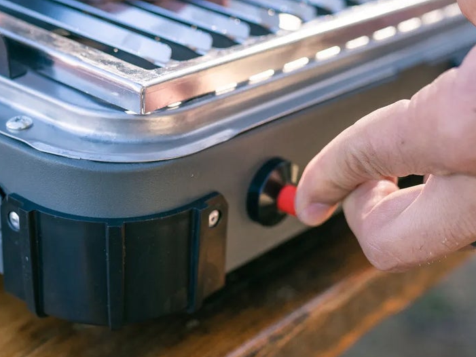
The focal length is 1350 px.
Please verify whether the lens is less than 570 mm from the black plastic corner guard at column 115, row 261. Write 1 for yes and 0 for no.
Answer: 1
What's the camera depth reading for the grill vent slot at column 0, row 195?
Answer: 448 mm
What's the range from the camera to the spot at column 44, row 102?
Answer: 439 mm
Which one is closer up, the spot at column 104, row 226 or the spot at column 55, row 330?
Answer: The spot at column 104, row 226
How far into the scene is the spot at column 102, row 341, counting from the camera?
Answer: 489 mm
what's the real distance the black plastic corner guard at column 115, row 261 to the spot at column 102, row 341
Answer: 68 mm
